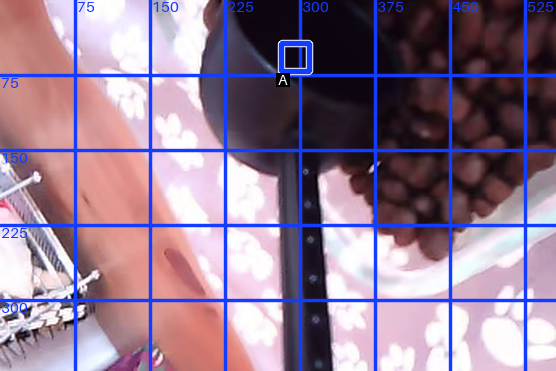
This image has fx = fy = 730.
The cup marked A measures 4.1 cm across.
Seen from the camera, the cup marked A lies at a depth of 17.5 cm.
